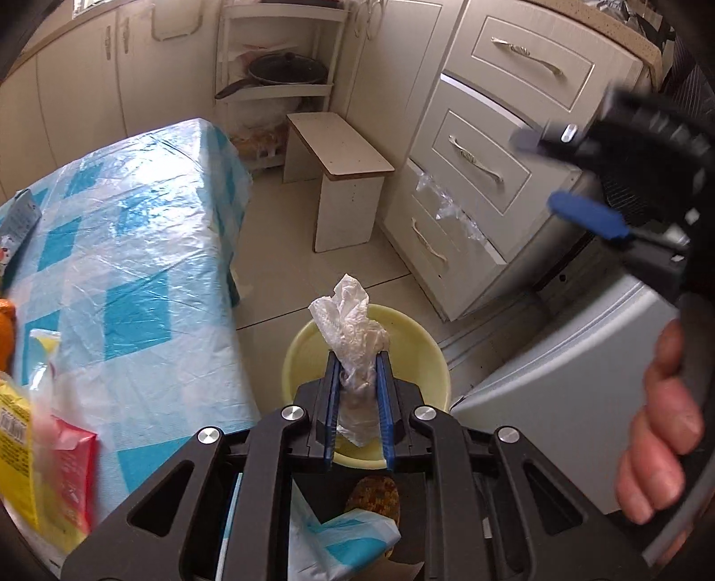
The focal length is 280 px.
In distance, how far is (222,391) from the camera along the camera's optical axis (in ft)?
0.401

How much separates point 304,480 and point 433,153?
694mm

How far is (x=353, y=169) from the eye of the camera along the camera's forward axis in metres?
0.564

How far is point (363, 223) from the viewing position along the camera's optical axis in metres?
0.731

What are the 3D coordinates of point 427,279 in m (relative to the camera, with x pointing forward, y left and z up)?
(0.639, -0.171, 0.027)

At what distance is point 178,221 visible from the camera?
180mm

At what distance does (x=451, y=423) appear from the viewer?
0.069 metres

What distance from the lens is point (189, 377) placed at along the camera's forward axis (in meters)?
0.122

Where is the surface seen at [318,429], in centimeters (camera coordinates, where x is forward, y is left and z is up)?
(7.2, 1.1, -4.0)

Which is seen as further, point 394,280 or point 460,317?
point 394,280

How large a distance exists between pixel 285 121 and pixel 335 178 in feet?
1.497

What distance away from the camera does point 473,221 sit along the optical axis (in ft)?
1.552

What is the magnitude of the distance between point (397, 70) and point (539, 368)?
0.660 metres

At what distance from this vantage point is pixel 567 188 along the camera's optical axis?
0.958ft

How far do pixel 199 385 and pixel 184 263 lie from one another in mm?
86

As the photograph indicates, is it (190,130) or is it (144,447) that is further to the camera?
(190,130)

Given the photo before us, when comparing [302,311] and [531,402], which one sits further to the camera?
[302,311]

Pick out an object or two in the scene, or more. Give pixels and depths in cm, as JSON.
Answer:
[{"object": "yellow bin", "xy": [304, 352], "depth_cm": 35.1}]
